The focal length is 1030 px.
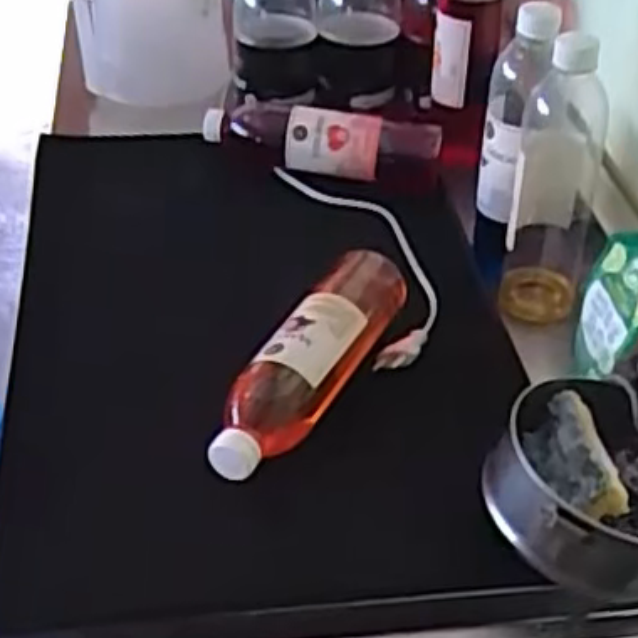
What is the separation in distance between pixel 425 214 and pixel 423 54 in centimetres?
18.4

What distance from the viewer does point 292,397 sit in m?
0.70

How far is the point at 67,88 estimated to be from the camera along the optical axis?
1143 millimetres

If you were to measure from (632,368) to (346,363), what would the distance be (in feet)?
0.64

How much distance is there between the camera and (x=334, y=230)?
0.96 m

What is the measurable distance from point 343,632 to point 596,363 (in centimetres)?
26.3

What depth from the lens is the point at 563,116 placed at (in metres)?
0.81

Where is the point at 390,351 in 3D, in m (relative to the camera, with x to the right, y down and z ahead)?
(0.055, 0.025, 0.790)

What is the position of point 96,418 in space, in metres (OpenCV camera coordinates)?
(-0.198, 0.089, 0.908)

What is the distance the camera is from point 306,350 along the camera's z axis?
2.392ft

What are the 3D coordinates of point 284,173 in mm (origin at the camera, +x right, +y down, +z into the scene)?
(-33, -138, 990)

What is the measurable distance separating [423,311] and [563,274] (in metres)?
0.14

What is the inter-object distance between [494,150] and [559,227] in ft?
0.28

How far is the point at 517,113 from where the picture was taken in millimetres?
825

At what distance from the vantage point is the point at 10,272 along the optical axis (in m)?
2.13

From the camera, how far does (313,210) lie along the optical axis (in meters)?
0.95

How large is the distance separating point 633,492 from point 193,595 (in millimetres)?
324

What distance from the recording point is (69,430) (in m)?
0.90
